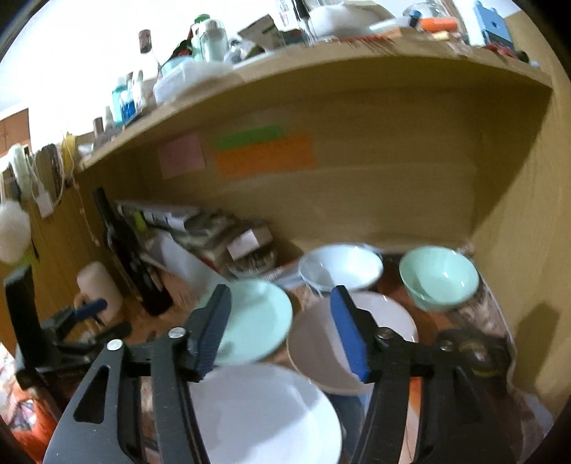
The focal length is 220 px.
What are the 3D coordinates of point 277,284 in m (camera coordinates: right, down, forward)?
(-0.003, 0.093, 0.410)

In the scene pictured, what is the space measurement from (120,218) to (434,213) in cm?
64.1

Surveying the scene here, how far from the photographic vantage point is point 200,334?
72mm

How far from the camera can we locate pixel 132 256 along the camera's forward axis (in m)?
0.350

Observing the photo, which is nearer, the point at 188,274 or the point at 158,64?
the point at 158,64

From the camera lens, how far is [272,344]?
0.281 meters

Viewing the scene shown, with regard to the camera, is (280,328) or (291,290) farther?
(291,290)

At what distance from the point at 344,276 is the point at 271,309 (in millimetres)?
148

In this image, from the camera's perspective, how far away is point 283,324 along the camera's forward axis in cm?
31.3

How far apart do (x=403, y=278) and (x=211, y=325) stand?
0.307 metres

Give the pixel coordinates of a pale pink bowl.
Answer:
[389, 321]

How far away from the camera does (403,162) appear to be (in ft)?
1.074

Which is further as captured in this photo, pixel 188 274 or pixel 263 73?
pixel 188 274

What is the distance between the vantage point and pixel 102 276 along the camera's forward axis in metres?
0.340

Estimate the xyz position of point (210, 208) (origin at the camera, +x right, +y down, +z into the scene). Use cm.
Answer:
(-16.1, -6.3, 49.5)

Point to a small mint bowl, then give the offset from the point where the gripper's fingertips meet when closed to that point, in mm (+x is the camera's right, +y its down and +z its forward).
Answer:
(439, 278), offset (285, 42, 182)

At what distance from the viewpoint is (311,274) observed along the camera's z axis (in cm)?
39.3

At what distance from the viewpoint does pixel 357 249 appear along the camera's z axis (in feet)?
1.318

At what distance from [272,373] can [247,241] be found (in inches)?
9.99
